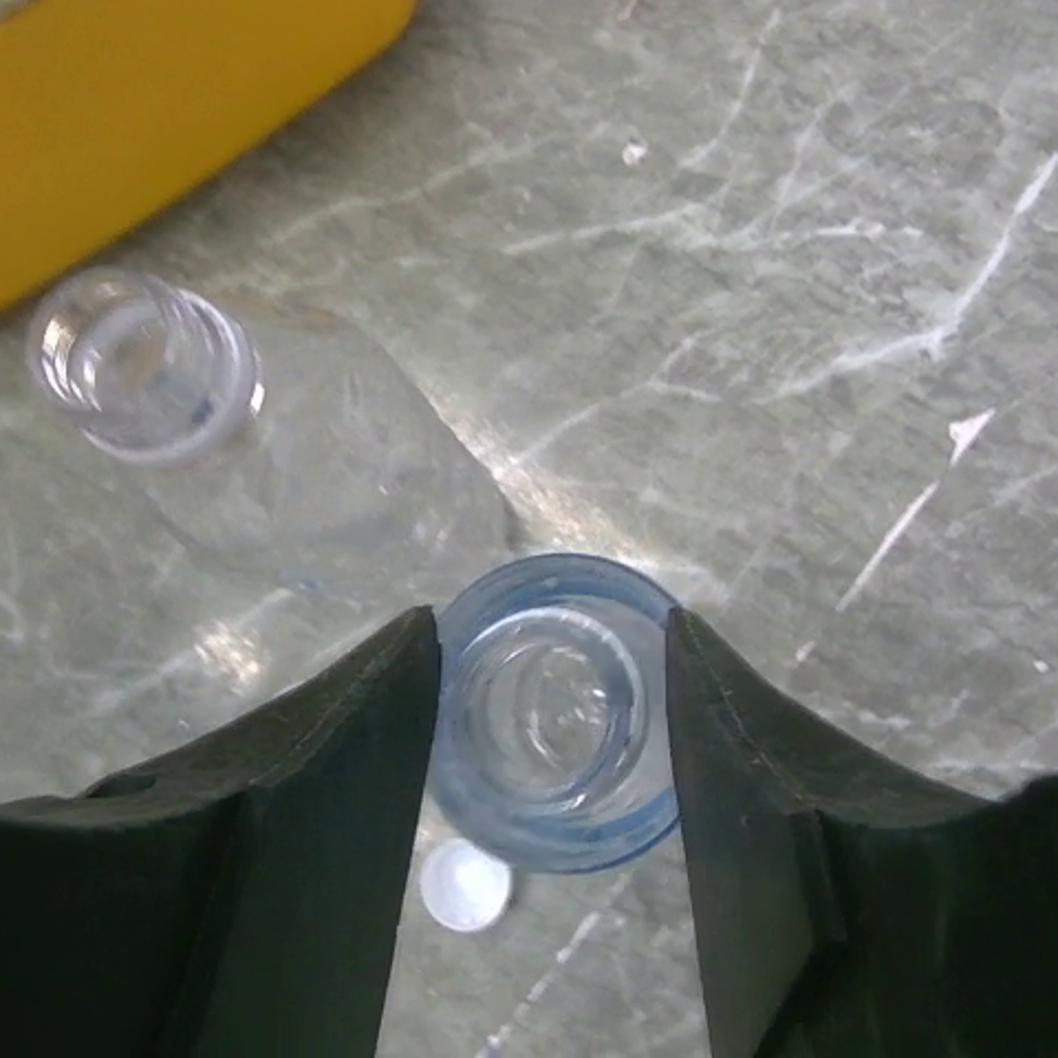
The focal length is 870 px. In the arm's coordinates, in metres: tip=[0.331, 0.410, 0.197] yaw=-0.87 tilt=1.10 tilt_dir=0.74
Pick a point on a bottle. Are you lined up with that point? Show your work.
Bottle: at (281, 446)
Spot straight below the gripper: (553, 636)
Gap right in the picture ≈ -0.052 m
Gap up in the picture ≈ 0.036 m
Picture right, in the arm's axes = (cos(yaw), sin(yaw)) = (cos(-0.87), sin(-0.87)) = (0.645, -0.764)
Picture up, in the arm's axes = (-sin(yaw), cos(yaw)) = (0.764, 0.645)
Move = gap right × picture right + gap up × picture up = -0.052 × (0.645, -0.764) + 0.036 × (0.764, 0.645) = (-0.006, 0.063) m
Goal = tip + move = (0.331, 0.410) + (-0.006, 0.063) = (0.325, 0.473) m
Distance to move = √((-0.006)² + 0.063²) = 0.063 m
Lined up (within 0.02 m)? 0.063 ≥ 0.02, so no
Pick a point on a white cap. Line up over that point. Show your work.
White cap: at (466, 887)
Spot straight below the gripper: (553, 636)
Gap right in the picture ≈ -0.053 m
Gap up in the picture ≈ -0.073 m
Picture right, in the arm's axes = (cos(yaw), sin(yaw)) = (cos(-0.87), sin(-0.87)) = (0.645, -0.764)
Picture up, in the arm's axes = (-sin(yaw), cos(yaw)) = (0.764, 0.645)
Move = gap right × picture right + gap up × picture up = -0.053 × (0.645, -0.764) + (-0.073) × (0.764, 0.645) = (-0.090, -0.007) m
Goal = tip + move = (0.331, 0.410) + (-0.090, -0.007) = (0.241, 0.403) m
Distance to move = √((-0.090)² + (-0.007)²) = 0.090 m
Lined up before the move (within 0.02 m)? 0.090 ≥ 0.02, so no
